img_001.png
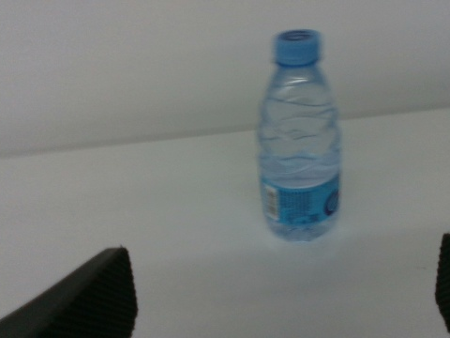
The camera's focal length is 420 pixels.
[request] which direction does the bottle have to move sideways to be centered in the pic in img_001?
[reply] left
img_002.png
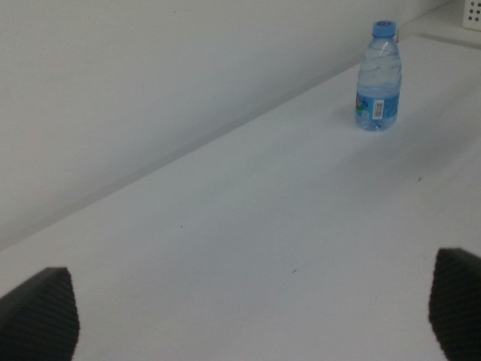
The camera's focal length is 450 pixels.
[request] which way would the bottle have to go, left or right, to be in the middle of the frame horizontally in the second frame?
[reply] left
